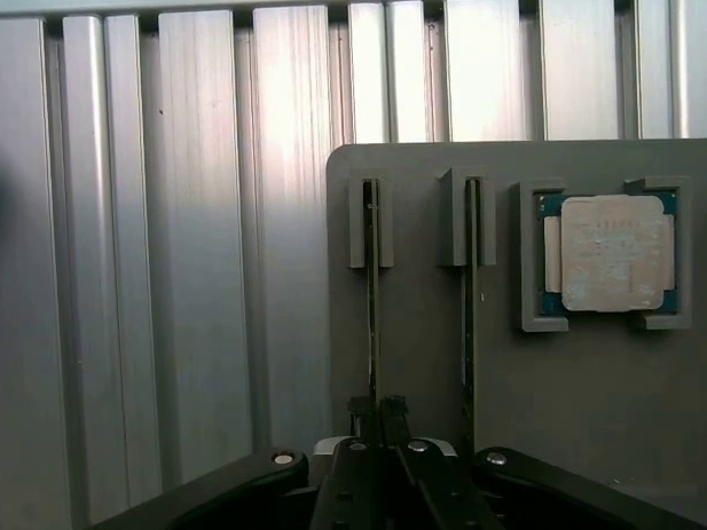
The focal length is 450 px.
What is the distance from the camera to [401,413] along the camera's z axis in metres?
0.134

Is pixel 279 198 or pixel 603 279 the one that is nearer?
pixel 603 279

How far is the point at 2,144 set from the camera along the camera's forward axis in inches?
7.39

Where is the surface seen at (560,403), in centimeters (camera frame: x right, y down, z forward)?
(8.3, 5.6, 18.0)

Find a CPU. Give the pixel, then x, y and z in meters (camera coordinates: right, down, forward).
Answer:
[609, 251], at (0.094, -0.005, 0.167)

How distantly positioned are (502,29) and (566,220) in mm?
87

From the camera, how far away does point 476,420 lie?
15.8 centimetres

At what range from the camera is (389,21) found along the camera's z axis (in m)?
0.189

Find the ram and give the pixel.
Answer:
[374,300]

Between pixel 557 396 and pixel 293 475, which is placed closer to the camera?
pixel 293 475

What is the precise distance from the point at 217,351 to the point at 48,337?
0.072 m

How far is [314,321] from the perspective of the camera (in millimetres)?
186

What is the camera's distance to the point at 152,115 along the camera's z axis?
0.191 m

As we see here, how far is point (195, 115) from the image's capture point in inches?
7.44

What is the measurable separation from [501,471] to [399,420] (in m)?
0.038

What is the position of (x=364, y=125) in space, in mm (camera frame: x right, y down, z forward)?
(5, -58, 188)

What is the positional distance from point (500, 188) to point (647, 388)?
0.101m

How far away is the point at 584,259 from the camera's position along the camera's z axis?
0.167m
